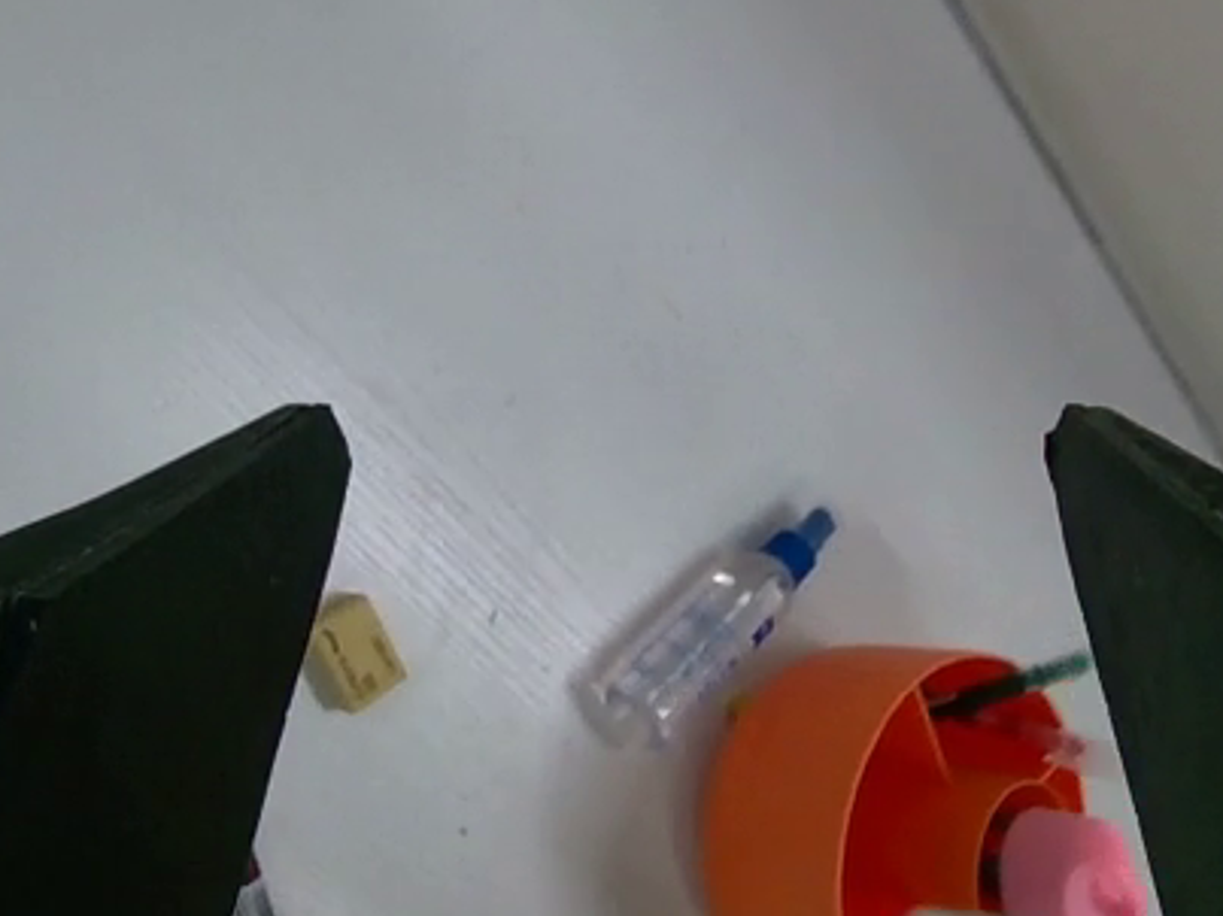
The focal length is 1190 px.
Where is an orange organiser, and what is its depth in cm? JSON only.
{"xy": [833, 811], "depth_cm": 40.9}
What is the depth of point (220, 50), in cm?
39.4
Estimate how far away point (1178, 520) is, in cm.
10.8
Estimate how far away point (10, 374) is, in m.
0.340
